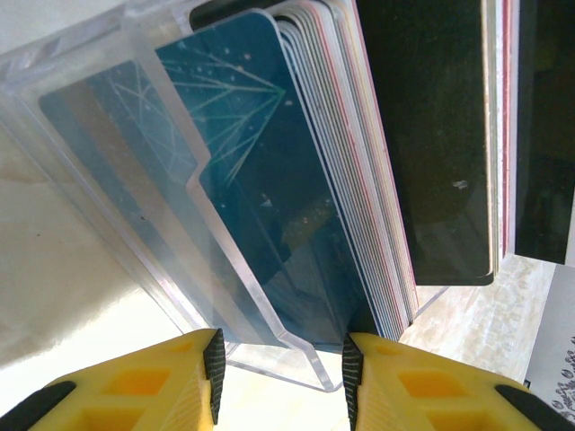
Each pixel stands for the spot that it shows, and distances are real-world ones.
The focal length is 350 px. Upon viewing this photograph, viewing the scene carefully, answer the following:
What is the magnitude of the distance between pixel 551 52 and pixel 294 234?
0.071m

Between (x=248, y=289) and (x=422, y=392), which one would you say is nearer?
(x=422, y=392)

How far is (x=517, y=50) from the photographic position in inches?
3.02

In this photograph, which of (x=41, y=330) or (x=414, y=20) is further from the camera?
(x=41, y=330)

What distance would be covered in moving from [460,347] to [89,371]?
1.066ft

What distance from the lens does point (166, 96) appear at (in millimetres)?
67

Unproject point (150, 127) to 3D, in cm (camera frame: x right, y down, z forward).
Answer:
(-2.7, -1.9, 7.4)

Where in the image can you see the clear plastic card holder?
(99, 188)

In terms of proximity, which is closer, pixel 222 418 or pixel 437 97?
pixel 437 97

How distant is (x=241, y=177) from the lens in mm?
71

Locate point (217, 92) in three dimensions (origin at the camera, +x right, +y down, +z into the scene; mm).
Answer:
(-11, -22, 61)

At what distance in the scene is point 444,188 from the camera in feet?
0.260

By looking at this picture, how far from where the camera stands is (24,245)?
0.083m

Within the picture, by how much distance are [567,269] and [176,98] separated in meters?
0.645

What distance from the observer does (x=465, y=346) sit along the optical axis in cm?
32.1

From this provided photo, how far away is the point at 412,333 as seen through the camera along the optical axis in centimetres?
23.8

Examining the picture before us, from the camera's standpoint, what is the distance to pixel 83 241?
9.1 centimetres
